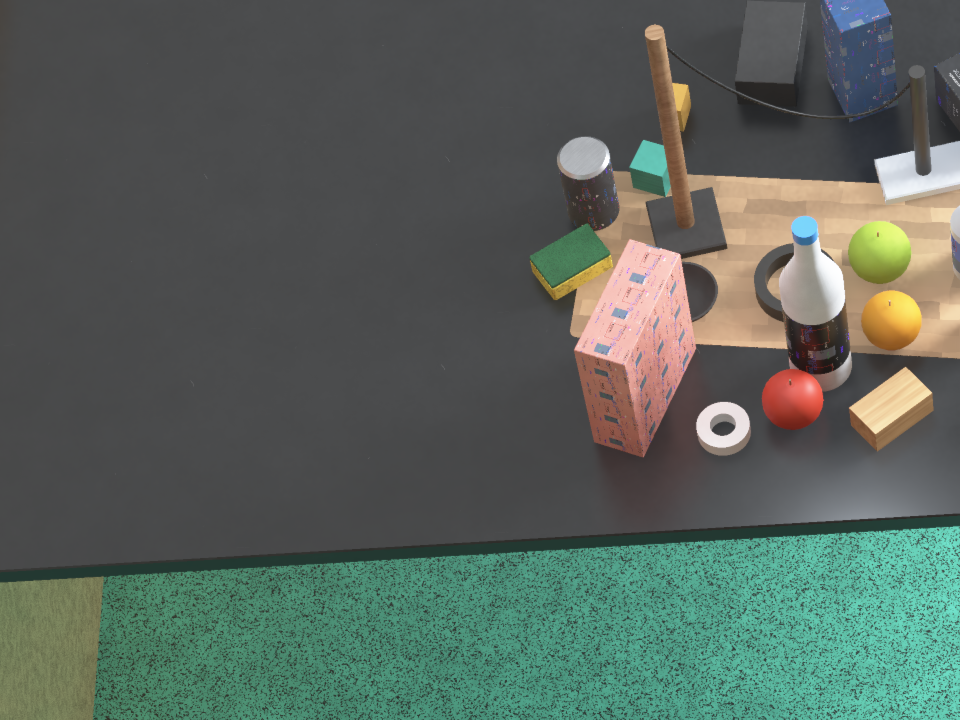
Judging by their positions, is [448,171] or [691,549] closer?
[448,171]

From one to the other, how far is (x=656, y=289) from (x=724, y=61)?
53.7 centimetres

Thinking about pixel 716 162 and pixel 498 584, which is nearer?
pixel 716 162

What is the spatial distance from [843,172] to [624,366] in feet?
1.714

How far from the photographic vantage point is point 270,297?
4.743m

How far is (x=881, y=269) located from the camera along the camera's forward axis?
4.574 metres

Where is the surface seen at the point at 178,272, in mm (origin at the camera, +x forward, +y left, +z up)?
(4784, 386, 112)

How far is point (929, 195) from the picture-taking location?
15.360 ft

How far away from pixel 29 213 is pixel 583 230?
0.740m

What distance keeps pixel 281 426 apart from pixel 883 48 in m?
0.886

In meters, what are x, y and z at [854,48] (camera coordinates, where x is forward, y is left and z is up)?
(4.639, -0.465, 0.387)

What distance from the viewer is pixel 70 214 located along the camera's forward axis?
15.938 feet

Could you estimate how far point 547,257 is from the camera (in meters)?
4.674

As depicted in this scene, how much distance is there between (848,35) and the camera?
461.4 cm

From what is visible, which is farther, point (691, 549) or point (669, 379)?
point (691, 549)

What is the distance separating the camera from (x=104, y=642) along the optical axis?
5.600 metres

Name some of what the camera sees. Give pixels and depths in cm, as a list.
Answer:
- cube (650, 169): 471.1 cm
- box (859, 54): 465.3 cm

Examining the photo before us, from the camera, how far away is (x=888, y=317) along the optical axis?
4.519 meters
